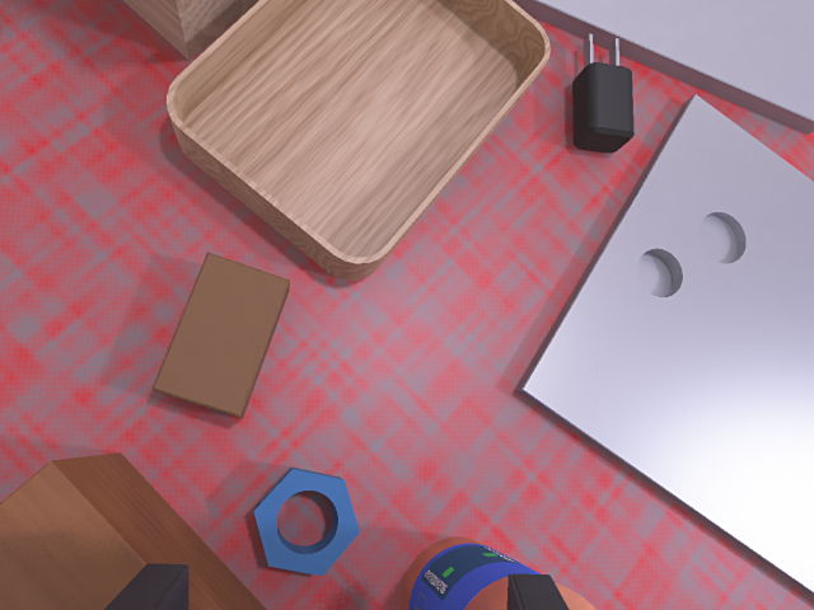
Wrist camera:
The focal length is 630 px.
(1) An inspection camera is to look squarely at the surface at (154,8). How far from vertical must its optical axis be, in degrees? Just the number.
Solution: 90
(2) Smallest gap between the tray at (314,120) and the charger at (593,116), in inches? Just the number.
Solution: 0.8
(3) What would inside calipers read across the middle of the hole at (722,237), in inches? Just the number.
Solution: 0.9
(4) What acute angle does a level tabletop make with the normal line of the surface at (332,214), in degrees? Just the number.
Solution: 90
